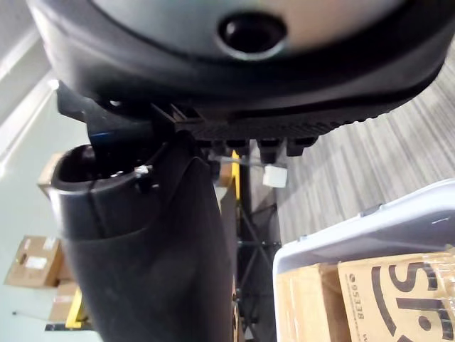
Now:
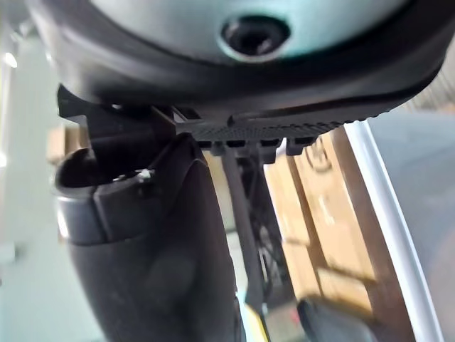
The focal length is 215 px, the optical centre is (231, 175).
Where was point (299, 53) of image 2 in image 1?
moved
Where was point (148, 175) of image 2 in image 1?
moved
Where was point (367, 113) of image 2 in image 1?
on the gripper
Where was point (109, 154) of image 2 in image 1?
on the gripper
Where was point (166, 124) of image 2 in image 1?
on the gripper
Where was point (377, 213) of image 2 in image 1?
out of view
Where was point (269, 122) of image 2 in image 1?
on the gripper
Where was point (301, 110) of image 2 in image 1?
on the gripper
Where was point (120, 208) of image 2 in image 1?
on the gripper
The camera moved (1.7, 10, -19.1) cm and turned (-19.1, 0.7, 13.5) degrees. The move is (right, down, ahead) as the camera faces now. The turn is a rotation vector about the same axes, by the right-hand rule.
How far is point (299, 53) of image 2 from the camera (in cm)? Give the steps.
Same point in image 1: it moved, so can't triangulate
Depth by eye ≈ 4.6 cm
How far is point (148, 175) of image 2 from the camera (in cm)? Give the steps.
Same point in image 1: it moved, so can't triangulate
Depth by eye ≈ 4.9 cm
